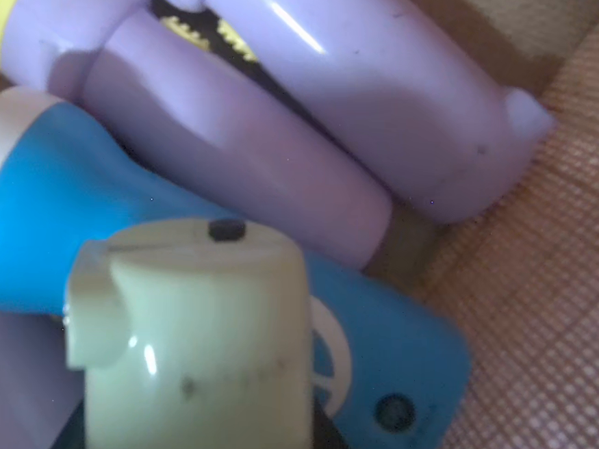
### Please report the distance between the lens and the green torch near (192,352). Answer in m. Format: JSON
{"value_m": 0.068}

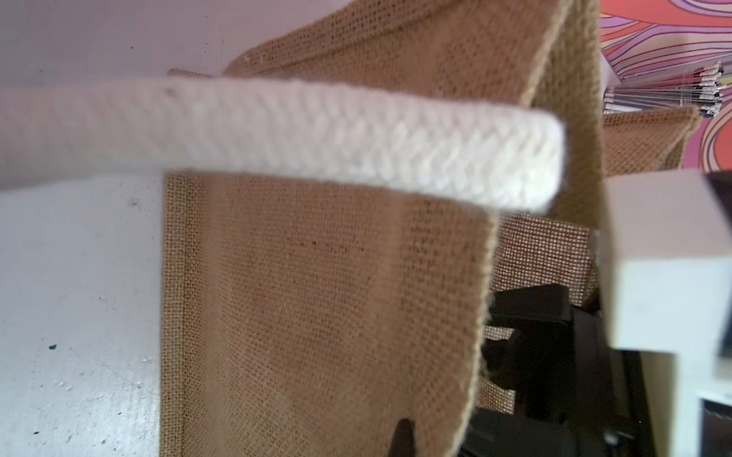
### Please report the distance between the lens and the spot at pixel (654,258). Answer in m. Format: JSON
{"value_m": 0.065}

